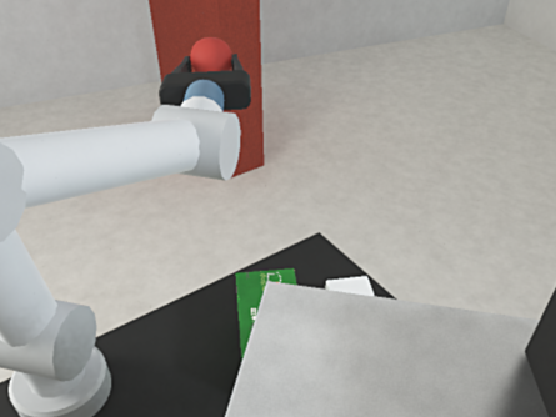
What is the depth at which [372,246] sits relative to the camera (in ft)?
6.853

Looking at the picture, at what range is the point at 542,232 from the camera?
2.147m

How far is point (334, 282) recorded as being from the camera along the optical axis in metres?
0.684

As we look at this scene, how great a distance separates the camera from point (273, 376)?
0.263m

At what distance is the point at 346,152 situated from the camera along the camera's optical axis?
261.7 cm

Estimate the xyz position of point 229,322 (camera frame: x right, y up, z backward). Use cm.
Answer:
(-6.0, -14.1, -66.6)

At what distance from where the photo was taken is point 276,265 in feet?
2.448

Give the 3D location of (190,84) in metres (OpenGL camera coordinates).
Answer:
(-0.115, 0.163, -0.744)

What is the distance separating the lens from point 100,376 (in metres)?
0.565

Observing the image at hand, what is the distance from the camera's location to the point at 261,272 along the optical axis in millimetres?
620

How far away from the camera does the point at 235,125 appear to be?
62.6cm

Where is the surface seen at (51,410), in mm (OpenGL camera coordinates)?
(-225, -201, -533)
